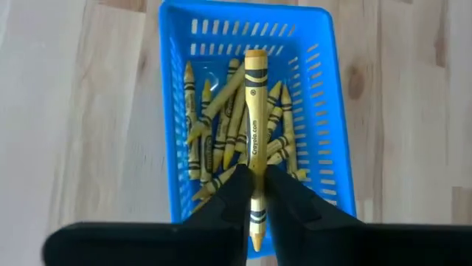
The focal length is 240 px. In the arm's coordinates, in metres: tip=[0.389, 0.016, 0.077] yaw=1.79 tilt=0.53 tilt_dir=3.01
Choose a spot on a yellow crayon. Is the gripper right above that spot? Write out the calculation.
Yellow crayon: at (226, 110)
Going straight down, the gripper lands at: (229, 174)
Gap right in the image ≈ -0.004 m
Gap up in the image ≈ 0.050 m
Image right, in the arm's axes = (cos(yaw), sin(yaw)) = (cos(1.79), sin(1.79)) = (-0.217, 0.976)
Image up, in the arm's axes = (-sin(yaw), cos(yaw)) = (-0.976, -0.217)
Move = gap right * image right + gap up * image up = -0.004 * (-0.217, 0.976) + 0.050 * (-0.976, -0.217) = (-0.048, -0.015) m
Goal = tip + move = (0.389, 0.016) + (-0.048, -0.015) = (0.341, 0.001) m
Length of the move = sqrt((-0.048)^2 + (-0.015)^2) = 0.050 m
Lined up (within 0.02 m)? 0.050 >= 0.02, so no
